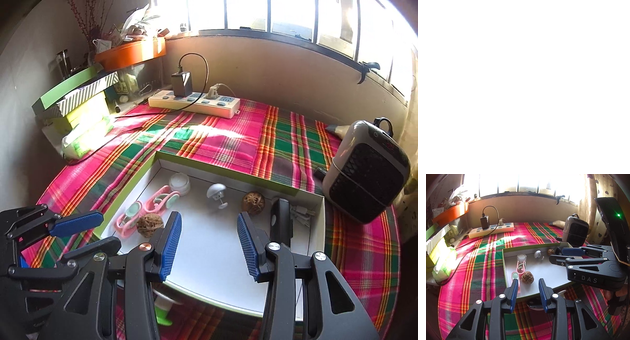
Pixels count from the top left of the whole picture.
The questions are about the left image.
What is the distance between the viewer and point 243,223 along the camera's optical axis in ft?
0.343

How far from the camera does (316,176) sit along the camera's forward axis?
0.755 feet

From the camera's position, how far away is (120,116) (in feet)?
1.313

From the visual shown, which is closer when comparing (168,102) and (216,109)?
(216,109)

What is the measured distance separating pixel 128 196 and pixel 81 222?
3.35 inches

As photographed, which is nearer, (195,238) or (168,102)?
(195,238)

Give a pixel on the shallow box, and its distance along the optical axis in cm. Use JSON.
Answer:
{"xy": [320, 209], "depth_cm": 15.9}

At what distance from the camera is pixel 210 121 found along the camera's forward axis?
1.120 ft

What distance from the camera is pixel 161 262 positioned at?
6.9cm

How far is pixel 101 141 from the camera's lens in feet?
1.052

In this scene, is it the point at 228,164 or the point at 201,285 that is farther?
the point at 228,164

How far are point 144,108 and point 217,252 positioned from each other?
441mm

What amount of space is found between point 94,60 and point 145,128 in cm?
45.3

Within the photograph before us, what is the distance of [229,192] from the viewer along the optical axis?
0.215 meters

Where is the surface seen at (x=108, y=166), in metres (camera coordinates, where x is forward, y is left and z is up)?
(0.265, 0.190, 0.017)

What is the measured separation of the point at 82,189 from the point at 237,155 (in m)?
0.288

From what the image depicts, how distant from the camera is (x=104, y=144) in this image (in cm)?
31.0

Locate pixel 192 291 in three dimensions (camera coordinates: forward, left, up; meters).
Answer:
(0.135, 0.016, -0.120)
